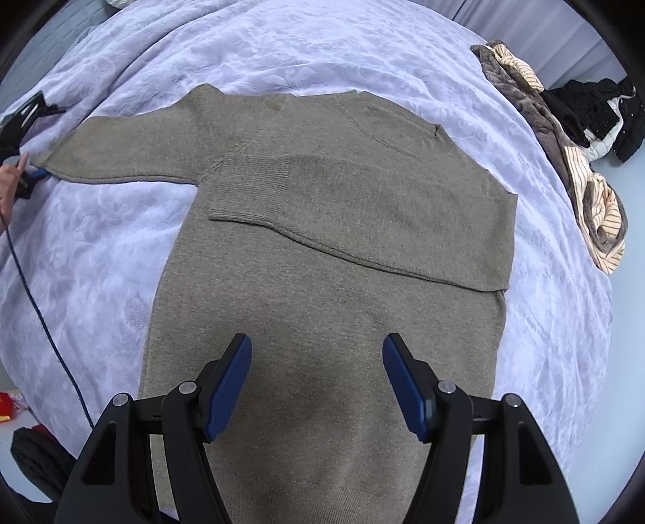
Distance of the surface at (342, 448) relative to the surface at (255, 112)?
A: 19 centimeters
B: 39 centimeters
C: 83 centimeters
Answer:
B
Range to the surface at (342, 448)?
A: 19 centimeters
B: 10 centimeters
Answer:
A
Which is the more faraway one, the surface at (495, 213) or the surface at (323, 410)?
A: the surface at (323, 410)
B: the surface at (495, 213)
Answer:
B
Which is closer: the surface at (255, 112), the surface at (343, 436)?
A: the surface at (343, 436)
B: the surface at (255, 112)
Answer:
A
